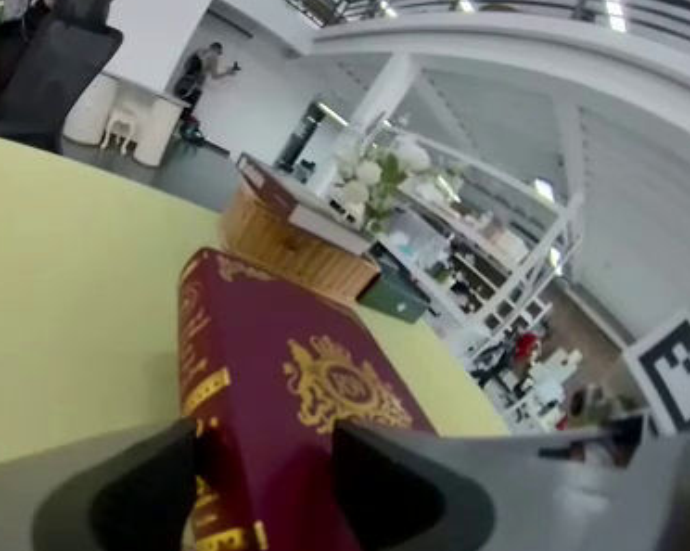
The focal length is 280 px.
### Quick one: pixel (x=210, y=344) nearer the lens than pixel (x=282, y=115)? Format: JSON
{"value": true}

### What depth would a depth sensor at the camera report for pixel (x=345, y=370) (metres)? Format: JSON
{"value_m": 0.17}

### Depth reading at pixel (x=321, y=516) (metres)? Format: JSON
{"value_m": 0.08}

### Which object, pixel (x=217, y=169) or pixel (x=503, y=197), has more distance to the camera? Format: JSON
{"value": "pixel (x=217, y=169)"}

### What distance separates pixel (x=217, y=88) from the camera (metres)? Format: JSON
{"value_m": 4.20}

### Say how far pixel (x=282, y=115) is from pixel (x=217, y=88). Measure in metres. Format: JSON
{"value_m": 1.45}

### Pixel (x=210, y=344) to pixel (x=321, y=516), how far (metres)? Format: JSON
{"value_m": 0.08}

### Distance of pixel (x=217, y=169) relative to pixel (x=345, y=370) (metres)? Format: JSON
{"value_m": 4.50}

